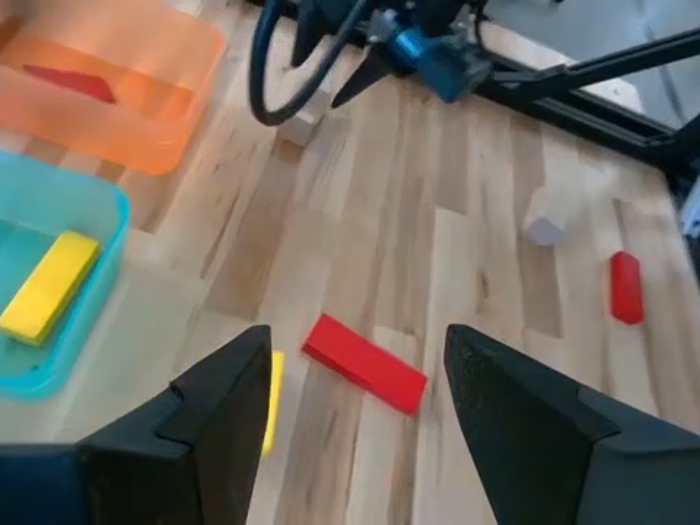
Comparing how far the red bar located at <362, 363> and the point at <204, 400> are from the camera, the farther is the red bar located at <362, 363>.
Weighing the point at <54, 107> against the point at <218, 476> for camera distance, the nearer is the point at <218, 476>.
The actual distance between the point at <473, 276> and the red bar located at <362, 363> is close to 15 cm.
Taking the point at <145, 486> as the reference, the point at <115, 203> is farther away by 24 cm.
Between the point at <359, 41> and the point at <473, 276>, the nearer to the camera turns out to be the point at <473, 276>.
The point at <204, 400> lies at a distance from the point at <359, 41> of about 55 cm.
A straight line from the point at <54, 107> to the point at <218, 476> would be 34 cm long.
